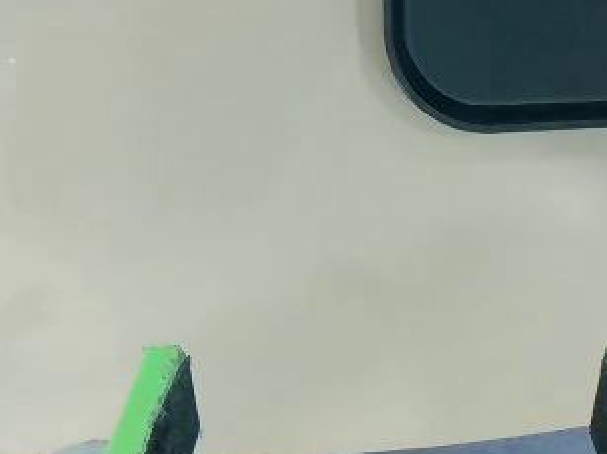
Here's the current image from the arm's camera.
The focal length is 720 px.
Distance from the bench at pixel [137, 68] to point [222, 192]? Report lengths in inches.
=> Roughly 3.4 inches.
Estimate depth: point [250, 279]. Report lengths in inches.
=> 16.8 inches or so.
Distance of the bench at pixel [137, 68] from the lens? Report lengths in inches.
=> Roughly 15.0 inches from the viewpoint.
